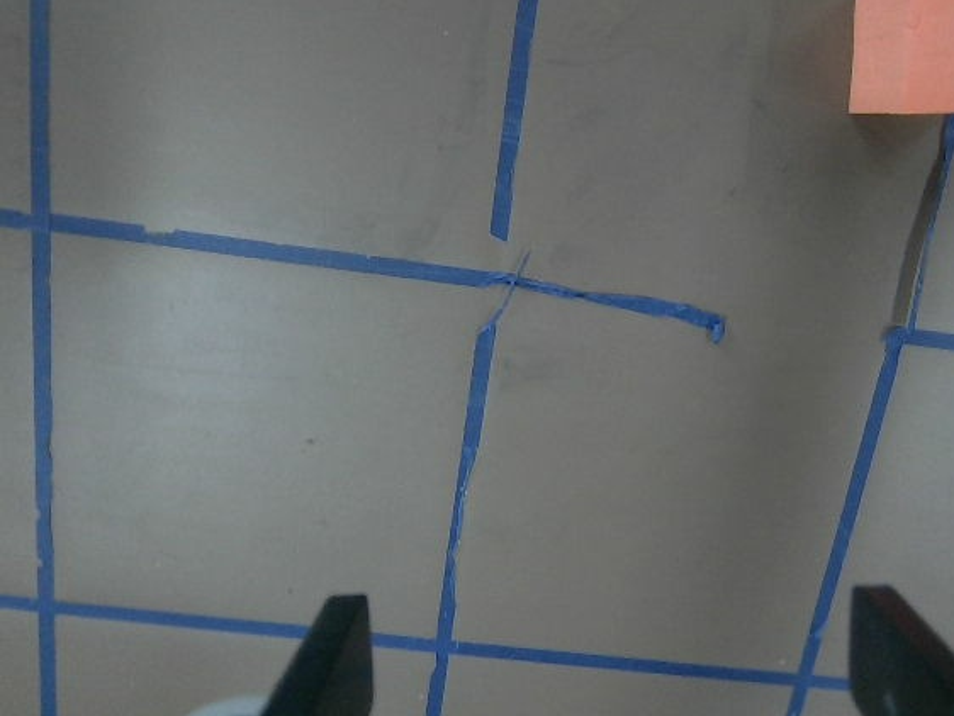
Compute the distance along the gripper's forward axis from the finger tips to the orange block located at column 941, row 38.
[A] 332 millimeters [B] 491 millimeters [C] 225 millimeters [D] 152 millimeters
C
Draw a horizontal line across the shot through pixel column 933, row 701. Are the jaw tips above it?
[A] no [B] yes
B
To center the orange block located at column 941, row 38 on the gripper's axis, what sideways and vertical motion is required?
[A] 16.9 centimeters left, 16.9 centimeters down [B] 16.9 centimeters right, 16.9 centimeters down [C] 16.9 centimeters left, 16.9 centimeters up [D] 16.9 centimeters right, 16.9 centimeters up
D
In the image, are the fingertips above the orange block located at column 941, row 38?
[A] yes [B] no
B
